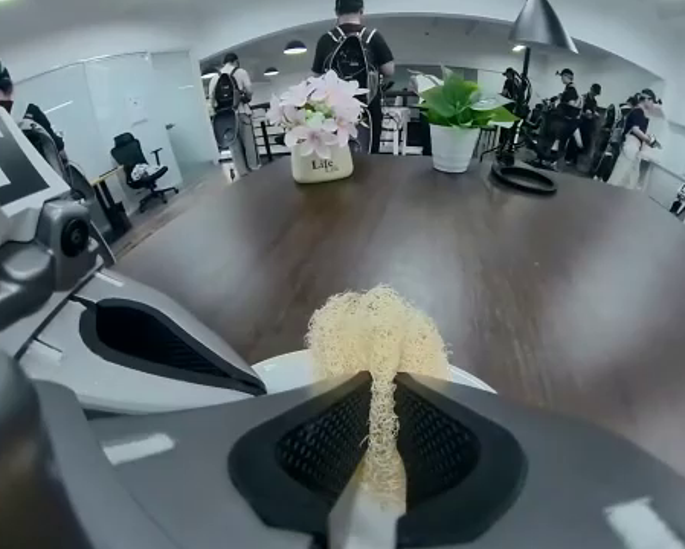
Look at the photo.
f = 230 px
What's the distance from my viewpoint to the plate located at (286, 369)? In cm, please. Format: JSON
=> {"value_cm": 13.4}
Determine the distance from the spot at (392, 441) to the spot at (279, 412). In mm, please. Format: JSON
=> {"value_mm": 64}
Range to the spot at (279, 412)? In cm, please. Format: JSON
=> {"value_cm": 7.2}
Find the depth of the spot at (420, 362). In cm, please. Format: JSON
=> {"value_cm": 10.4}
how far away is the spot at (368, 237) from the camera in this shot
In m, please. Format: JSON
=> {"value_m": 0.256}
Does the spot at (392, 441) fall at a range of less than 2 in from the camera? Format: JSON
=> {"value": false}
